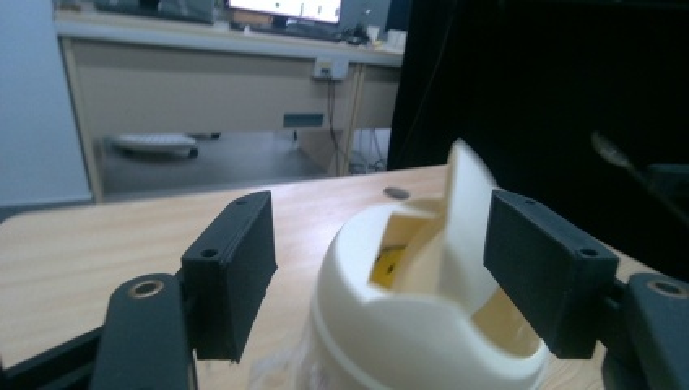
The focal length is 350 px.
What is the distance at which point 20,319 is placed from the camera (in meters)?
0.309

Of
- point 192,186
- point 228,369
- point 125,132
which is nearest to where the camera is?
point 228,369

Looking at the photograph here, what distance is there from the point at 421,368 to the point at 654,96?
1349 millimetres

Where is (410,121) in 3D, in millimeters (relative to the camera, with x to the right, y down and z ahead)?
(306, -347, 1651)

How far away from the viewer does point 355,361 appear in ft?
0.534

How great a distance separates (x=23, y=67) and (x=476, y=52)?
1694 mm

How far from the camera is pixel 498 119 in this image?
155.3cm

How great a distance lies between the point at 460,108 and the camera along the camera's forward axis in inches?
66.72

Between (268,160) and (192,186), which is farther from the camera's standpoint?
(268,160)

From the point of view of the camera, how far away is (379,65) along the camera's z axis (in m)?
1.769

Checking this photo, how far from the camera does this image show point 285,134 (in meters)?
2.564

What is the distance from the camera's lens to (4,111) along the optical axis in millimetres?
1122

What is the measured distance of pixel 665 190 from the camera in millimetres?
313

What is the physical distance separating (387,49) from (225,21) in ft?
2.661

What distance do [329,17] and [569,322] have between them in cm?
208.4

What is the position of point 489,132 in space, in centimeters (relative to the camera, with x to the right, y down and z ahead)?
(65.9, -28.6, 159.9)

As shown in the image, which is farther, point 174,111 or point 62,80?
point 174,111

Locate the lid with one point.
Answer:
[423, 277]
